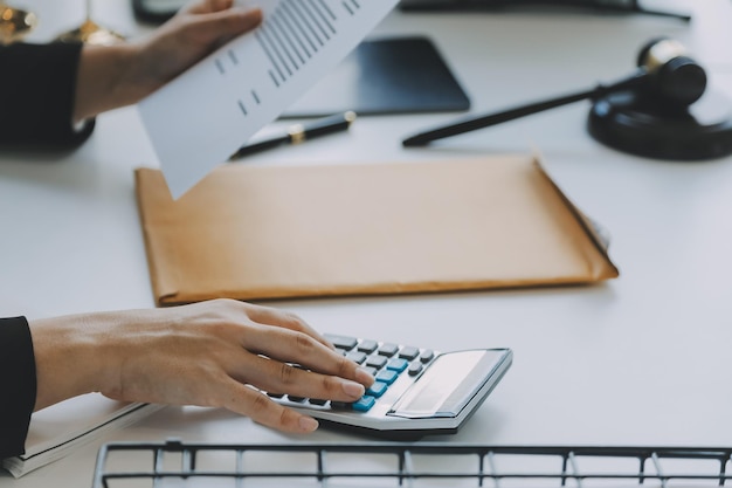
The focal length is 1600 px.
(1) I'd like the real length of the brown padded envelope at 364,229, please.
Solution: About 0.30 m.
